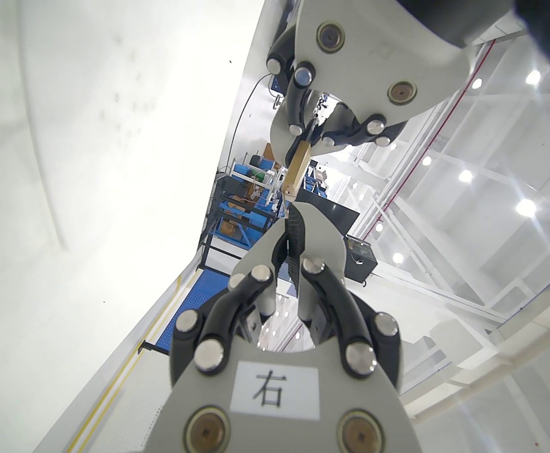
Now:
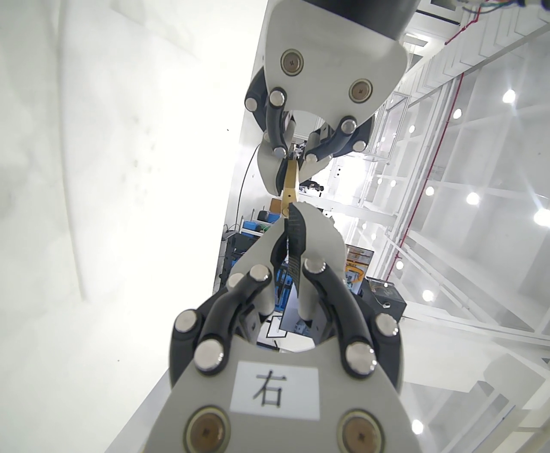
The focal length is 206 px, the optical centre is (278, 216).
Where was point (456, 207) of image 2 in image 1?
[446, 181]
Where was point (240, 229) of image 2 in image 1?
[231, 172]
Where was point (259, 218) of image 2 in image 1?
[252, 162]
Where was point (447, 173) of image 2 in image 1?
[448, 146]
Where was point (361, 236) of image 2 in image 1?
[349, 194]
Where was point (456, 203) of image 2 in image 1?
[448, 178]
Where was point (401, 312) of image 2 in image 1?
[371, 269]
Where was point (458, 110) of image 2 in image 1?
[478, 80]
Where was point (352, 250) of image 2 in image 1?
[338, 208]
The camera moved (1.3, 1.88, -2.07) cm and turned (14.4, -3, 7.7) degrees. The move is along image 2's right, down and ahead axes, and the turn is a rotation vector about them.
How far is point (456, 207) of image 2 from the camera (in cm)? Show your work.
Same point in image 1: (446, 181)
Lens distortion: small
Without the rotation = (446, 181) rotated by (-14.4, 3, -7.7) degrees = (457, 209)
Parallax in y = 209 - 207 = 2 px, too small to triangulate
Depth by eye ≈ 470.6 cm
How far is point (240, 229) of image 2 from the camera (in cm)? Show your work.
Same point in image 1: (231, 172)
Lens distortion: small
Without the rotation = (231, 172) rotated by (-14.4, 3, -7.7) degrees = (241, 230)
Parallax in x = 241 - 240 = 1 px, too small to triangulate
Depth by eye ≈ 327.3 cm
